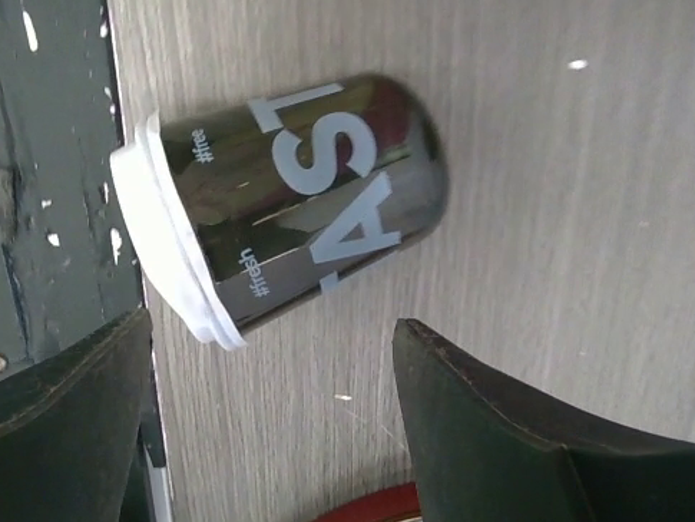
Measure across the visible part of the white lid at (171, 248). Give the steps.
True size ≈ 6.6 cm
Edge pixels: (131, 144), (207, 341)
Size in pixels = sqrt((207 - 131)^2 + (341 - 144)^2) = 211 px
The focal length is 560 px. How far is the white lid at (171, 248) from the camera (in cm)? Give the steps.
Distance = focal length * true size / size in pixels = 560 * 6.6 / 211 = 17.5 cm
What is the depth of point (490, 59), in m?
0.227
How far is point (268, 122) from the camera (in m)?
0.179
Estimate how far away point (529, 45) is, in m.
0.225
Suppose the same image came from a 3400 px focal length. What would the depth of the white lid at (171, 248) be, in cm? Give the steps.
Distance = focal length * true size / size in pixels = 3400 * 6.6 / 211 = 106.4 cm
